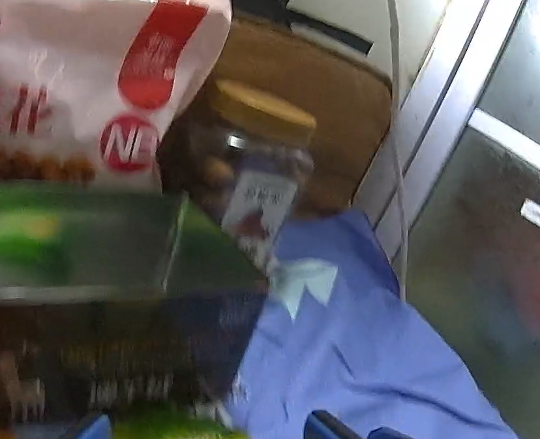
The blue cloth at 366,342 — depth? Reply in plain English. Depth: 42.0 centimeters.
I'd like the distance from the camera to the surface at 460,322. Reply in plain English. I'd say 55.6 centimeters.
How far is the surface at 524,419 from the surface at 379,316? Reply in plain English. 23.2 centimeters or so.
